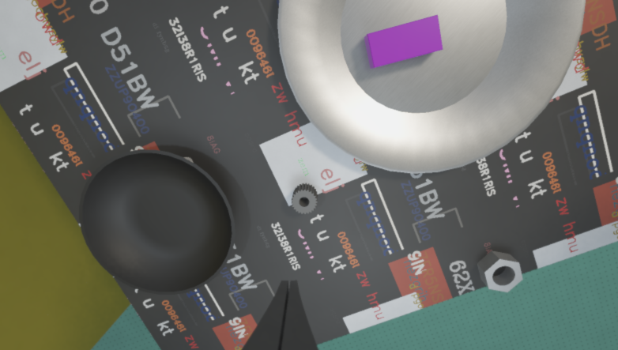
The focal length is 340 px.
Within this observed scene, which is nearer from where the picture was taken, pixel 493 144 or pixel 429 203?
pixel 493 144

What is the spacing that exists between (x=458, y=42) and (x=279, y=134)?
6.65 inches

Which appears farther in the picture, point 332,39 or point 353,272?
point 353,272

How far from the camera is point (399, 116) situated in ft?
0.975

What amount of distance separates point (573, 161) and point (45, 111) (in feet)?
1.570

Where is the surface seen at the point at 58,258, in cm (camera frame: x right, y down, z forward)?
(-45.7, 15.3, 63.4)

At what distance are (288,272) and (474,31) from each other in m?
0.274

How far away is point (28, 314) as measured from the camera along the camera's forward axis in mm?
549

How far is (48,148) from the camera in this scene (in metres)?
0.323

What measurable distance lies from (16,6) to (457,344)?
152.2 centimetres

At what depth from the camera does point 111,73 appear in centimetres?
30.3

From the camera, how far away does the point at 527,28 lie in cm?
27.2

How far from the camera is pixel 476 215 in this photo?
323 millimetres

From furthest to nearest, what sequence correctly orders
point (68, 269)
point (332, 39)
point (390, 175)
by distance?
point (68, 269)
point (390, 175)
point (332, 39)

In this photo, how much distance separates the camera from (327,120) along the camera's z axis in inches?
11.37

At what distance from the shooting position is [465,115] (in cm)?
29.2

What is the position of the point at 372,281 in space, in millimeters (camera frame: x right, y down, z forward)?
(65, 108, 346)
